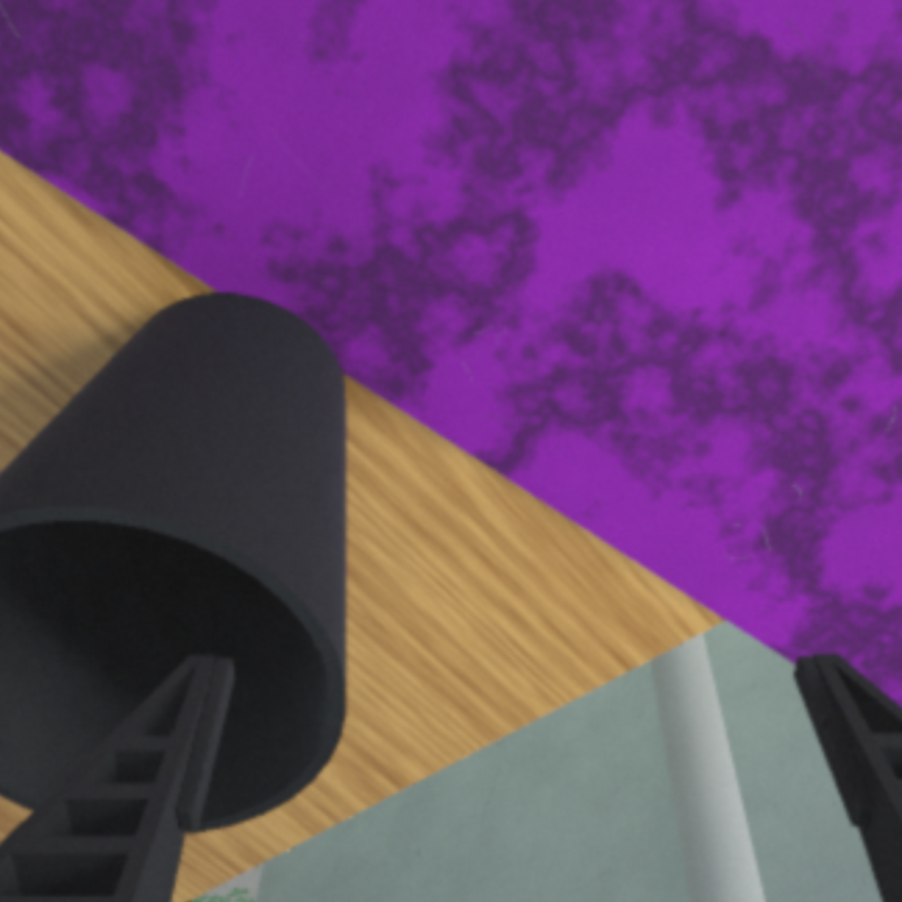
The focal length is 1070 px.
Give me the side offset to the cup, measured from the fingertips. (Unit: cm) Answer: 8.7 centimetres left
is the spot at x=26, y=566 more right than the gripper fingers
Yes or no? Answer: No
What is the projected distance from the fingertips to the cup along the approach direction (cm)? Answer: 9.0 centimetres
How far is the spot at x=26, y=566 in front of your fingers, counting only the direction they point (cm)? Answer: 7.7 centimetres
